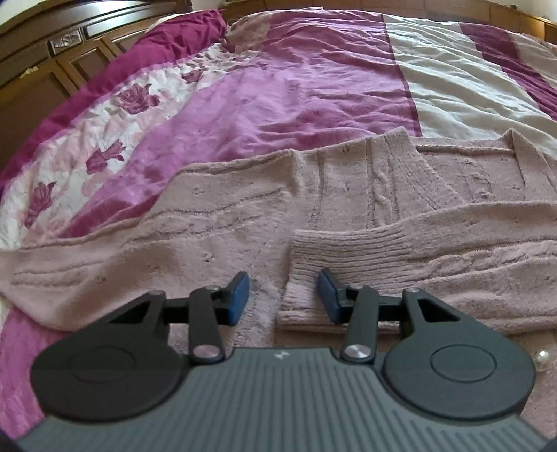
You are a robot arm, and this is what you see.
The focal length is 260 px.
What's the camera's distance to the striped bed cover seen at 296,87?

41.0 cm

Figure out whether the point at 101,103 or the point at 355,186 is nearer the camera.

the point at 355,186

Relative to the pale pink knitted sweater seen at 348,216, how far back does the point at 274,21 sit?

60.0 cm

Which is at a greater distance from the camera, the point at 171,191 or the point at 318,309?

the point at 171,191

